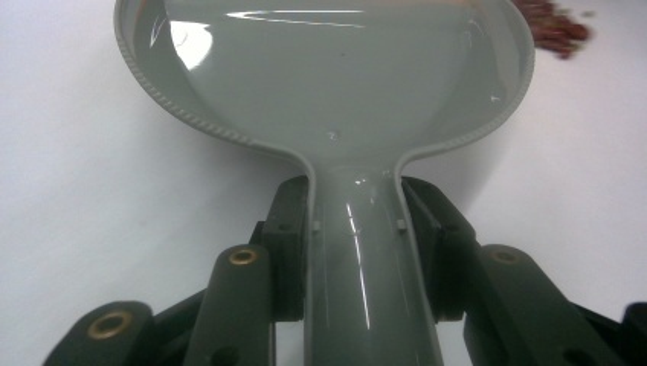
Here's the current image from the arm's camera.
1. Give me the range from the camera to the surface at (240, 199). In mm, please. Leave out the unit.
161
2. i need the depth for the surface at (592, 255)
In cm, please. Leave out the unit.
16.6
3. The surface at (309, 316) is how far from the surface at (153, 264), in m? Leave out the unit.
0.091
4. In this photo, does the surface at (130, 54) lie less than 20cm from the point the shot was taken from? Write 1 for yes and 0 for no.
1
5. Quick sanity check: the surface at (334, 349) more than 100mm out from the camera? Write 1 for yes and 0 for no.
0
